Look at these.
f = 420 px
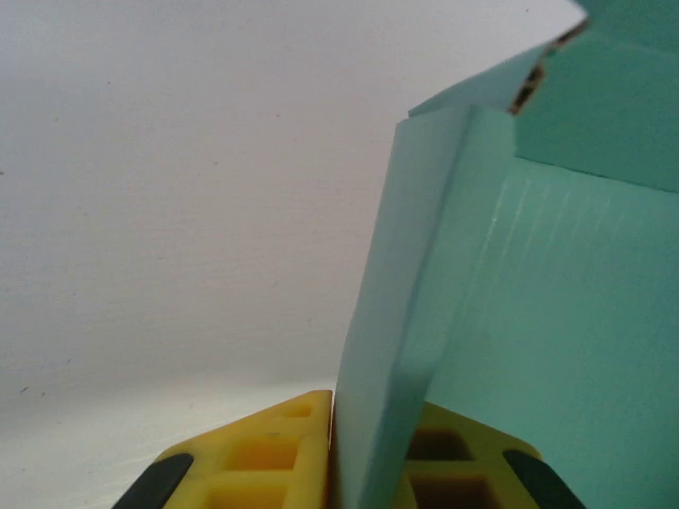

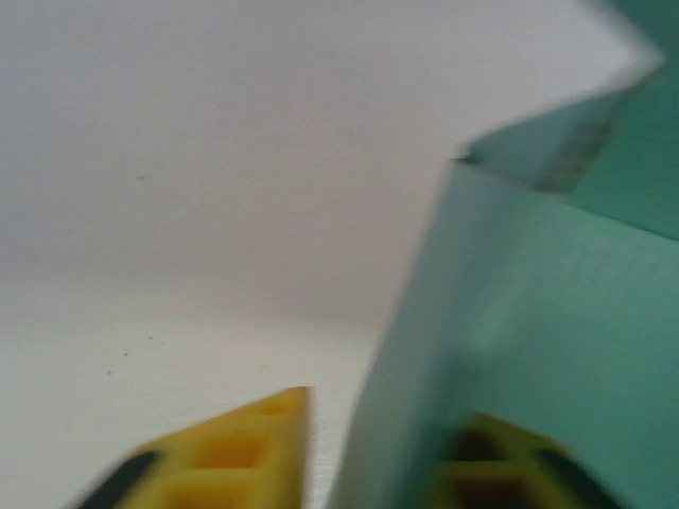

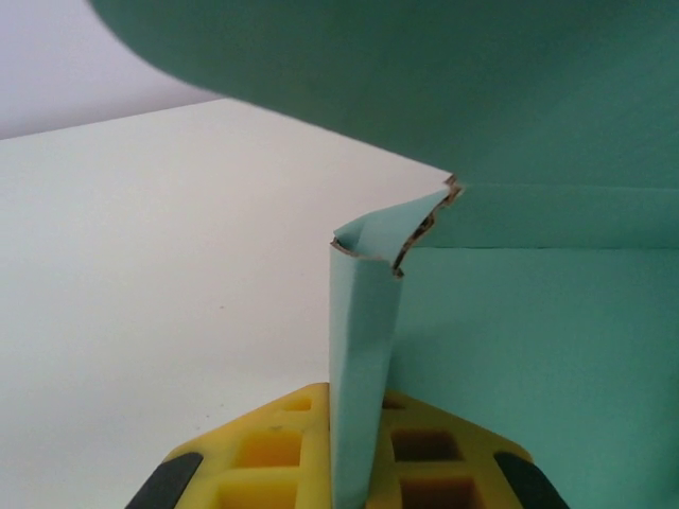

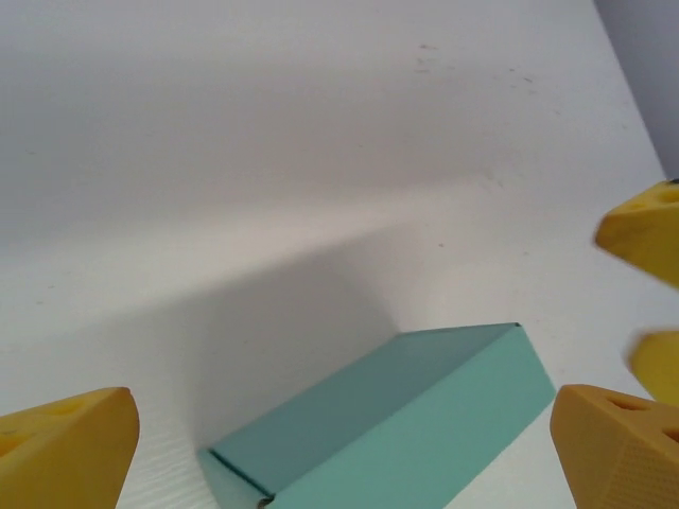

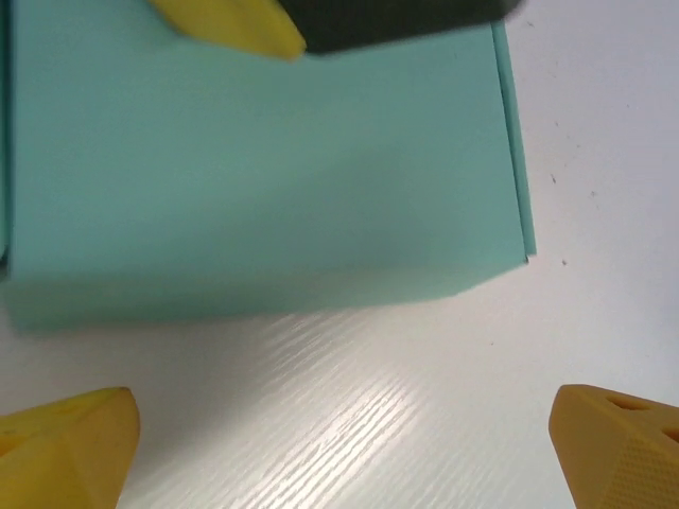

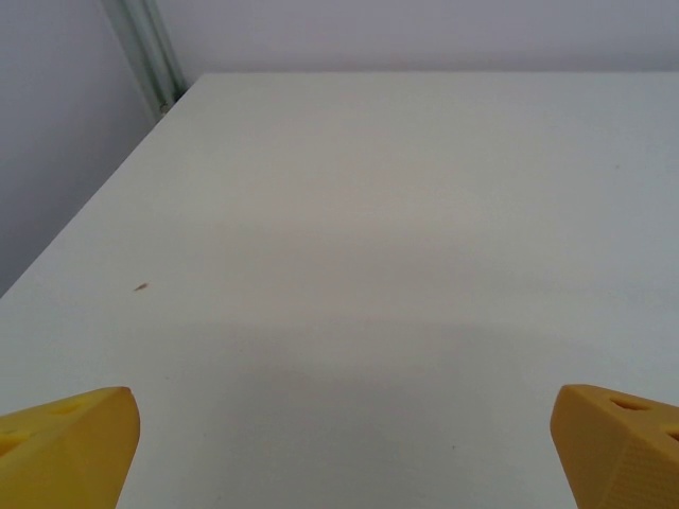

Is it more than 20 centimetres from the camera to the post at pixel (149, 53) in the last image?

Yep

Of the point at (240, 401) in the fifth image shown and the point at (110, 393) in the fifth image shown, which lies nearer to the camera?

The point at (110, 393) in the fifth image shown is in front.

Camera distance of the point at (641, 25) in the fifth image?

I'd say 33.4 centimetres.

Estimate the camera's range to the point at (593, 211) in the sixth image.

The point at (593, 211) in the sixth image sits about 25.5 centimetres away.

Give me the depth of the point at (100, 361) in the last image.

Depth: 20.1 centimetres.

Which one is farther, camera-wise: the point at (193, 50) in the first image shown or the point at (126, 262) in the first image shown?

The point at (193, 50) in the first image shown is further.

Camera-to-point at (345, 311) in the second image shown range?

Around 19.1 centimetres.

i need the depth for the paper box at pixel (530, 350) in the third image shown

Roughly 15.0 centimetres from the viewpoint.

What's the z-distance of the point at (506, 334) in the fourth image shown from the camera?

Approximately 20.7 centimetres.

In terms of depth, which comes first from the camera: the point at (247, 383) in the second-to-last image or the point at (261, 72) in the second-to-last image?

The closer one is the point at (261, 72) in the second-to-last image.

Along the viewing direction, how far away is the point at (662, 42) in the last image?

Somewhere near 33.3 centimetres.

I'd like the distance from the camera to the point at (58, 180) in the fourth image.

It's about 21.8 centimetres away.

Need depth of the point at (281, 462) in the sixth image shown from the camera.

It's roughly 17.2 centimetres from the lens.

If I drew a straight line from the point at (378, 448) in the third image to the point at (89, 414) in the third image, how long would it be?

Approximately 27.5 centimetres.

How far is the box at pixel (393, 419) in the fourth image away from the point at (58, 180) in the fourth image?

~20.6 centimetres

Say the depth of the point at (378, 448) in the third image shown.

Close to 6.4 centimetres.

